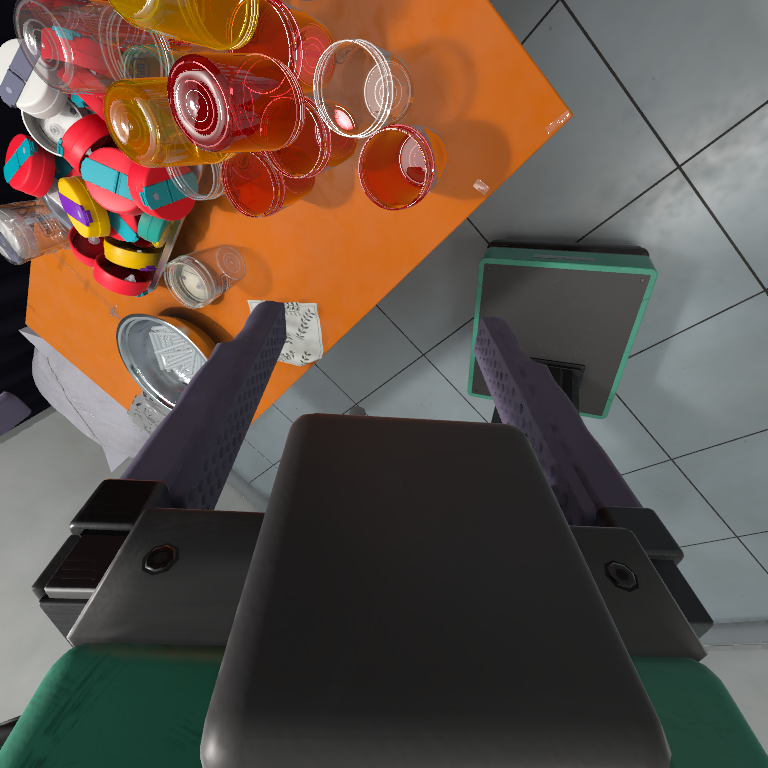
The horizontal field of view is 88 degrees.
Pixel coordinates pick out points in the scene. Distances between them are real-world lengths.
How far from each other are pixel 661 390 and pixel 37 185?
1.591 metres

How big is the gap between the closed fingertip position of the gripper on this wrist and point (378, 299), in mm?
459

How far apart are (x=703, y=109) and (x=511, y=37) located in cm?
80.3

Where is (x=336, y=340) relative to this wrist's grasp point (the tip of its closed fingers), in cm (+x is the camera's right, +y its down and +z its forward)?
(-8.3, -5.2, 52.2)

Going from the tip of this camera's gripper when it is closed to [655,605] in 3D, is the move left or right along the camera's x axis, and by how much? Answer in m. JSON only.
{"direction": "right", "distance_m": 0.039}

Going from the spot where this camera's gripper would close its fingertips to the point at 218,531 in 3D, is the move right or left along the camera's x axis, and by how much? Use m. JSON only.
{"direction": "left", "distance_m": 0.025}

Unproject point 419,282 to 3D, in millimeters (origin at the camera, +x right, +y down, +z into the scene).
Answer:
(122, -348, 1346)

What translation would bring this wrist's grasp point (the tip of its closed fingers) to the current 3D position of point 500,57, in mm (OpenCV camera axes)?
(121, -312, 237)

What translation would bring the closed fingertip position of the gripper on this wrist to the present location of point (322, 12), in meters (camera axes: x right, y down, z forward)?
(-0.068, -0.390, 0.270)

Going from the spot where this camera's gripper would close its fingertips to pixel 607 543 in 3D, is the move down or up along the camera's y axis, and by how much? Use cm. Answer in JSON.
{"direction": "down", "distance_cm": 5.0}

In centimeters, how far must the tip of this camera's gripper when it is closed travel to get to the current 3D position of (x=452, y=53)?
41.7

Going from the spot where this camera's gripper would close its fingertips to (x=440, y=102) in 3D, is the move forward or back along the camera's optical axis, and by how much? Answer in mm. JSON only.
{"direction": "forward", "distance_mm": 277}

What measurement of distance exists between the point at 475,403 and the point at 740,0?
3.883ft

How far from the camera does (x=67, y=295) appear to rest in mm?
902

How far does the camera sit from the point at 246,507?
2.456 metres

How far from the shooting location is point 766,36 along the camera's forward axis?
0.788 metres

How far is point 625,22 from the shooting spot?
84.6cm

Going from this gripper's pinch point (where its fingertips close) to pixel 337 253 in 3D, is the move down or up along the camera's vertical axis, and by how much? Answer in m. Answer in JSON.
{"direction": "up", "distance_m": 0.174}

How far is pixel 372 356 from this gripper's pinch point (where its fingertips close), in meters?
1.433

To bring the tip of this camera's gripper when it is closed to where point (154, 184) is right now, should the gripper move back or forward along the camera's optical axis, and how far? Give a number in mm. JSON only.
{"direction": "forward", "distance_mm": 340}
